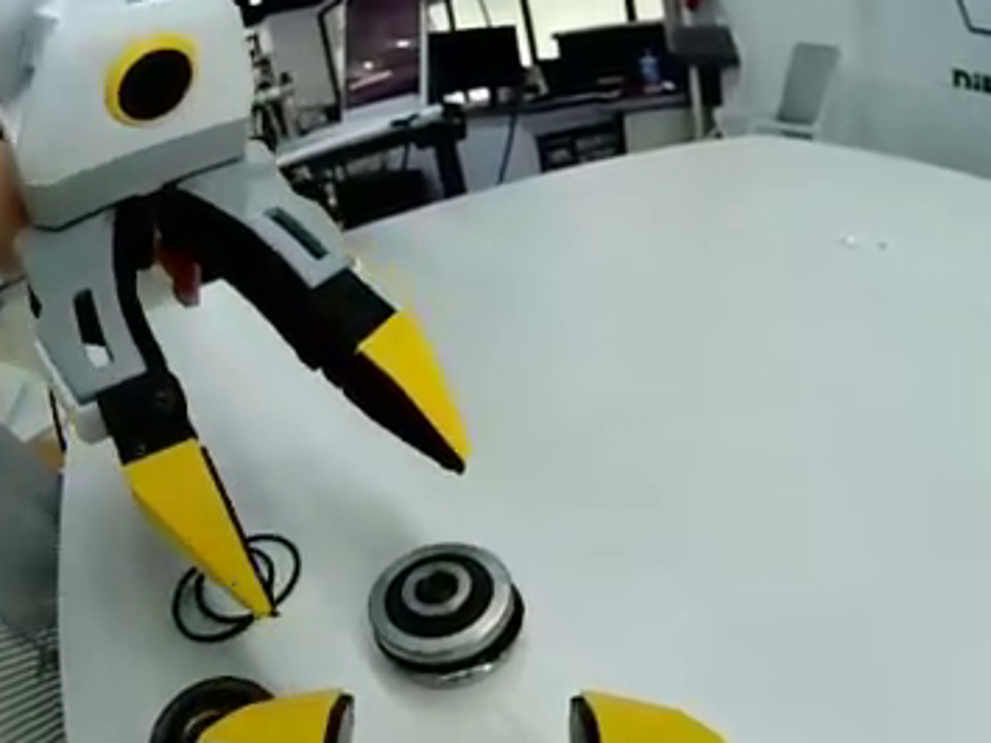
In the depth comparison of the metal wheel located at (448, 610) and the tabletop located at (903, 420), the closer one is the metal wheel.
